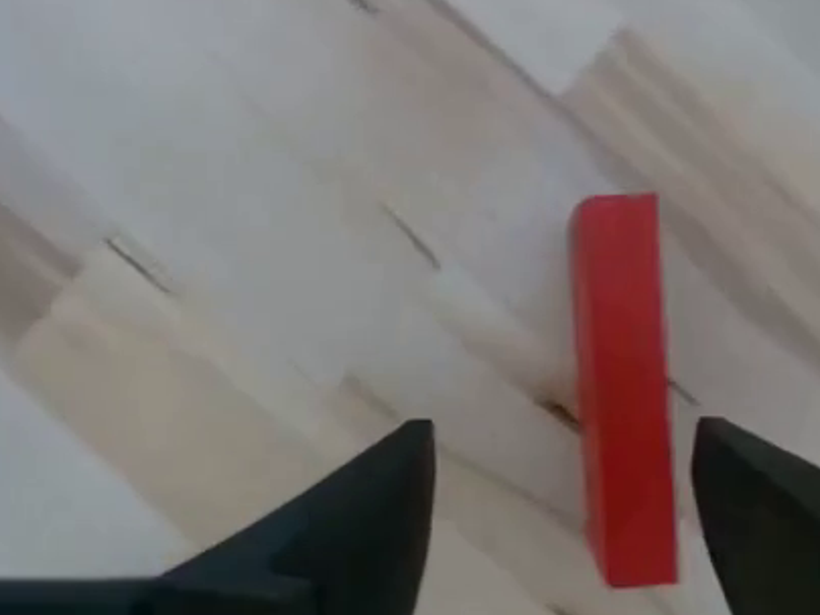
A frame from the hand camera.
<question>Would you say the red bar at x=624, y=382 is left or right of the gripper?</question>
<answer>right</answer>
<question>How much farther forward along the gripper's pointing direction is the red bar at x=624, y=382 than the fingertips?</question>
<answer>about 0.009 m</answer>
